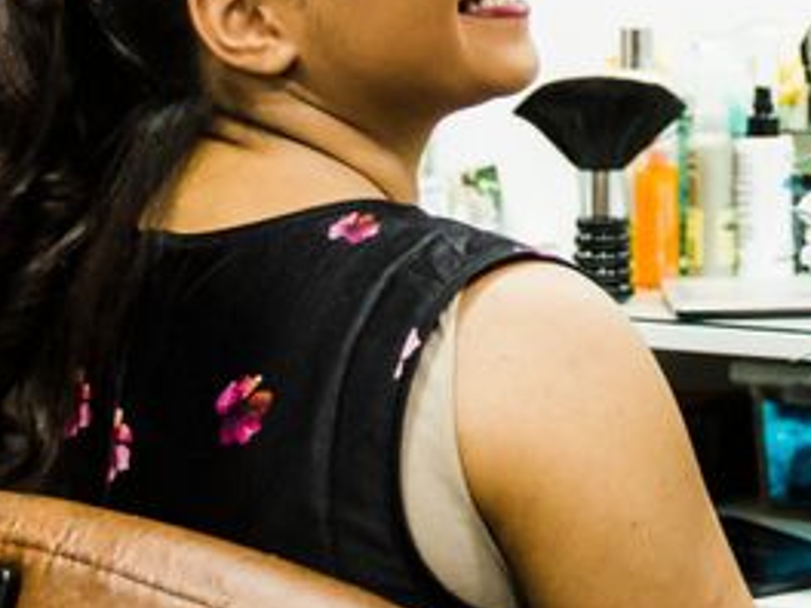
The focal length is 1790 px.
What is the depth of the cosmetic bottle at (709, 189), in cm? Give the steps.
Edges: (700, 103), (700, 275)
True size parallel to the image plane ≈ 20.9 cm
Size in the image = 275 - 103 = 172 px
Distance = focal length * true size / size in the image = 1790 * 20.9 / 172 = 217.5 cm
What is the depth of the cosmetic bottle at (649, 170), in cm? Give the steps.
Edges: (644, 27), (657, 294)
True size parallel to the image plane ≈ 32.4 cm
Size in the image = sqrt((657 - 644)^2 + (294 - 27)^2) = 267 px
Distance = focal length * true size / size in the image = 1790 * 32.4 / 267 = 217.2 cm
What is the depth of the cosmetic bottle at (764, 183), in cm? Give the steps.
Edges: (763, 86), (766, 279)
True size parallel to the image plane ≈ 22.9 cm
Size in the image = sqrt((766 - 763)^2 + (279 - 86)^2) = 193 px
Distance = focal length * true size / size in the image = 1790 * 22.9 / 193 = 212.4 cm
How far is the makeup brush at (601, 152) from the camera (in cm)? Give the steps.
Edges: (615, 73), (617, 300)
True size parallel to the image plane ≈ 26.0 cm
Size in the image = sqrt((617 - 615)^2 + (300 - 73)^2) = 227 px
Distance = focal length * true size / size in the image = 1790 * 26.0 / 227 = 205.0 cm
